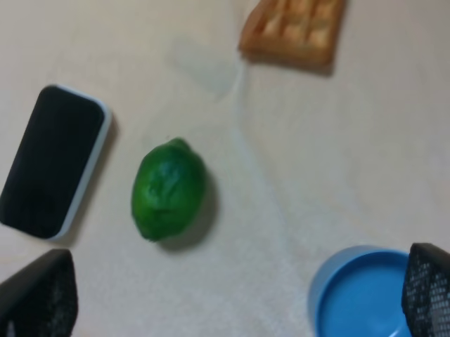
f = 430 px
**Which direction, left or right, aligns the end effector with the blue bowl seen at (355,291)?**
right

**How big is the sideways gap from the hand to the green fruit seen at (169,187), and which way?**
left: 4.1 cm

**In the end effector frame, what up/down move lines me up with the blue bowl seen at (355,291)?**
down: 18.7 cm

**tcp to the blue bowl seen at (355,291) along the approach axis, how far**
22.4 cm

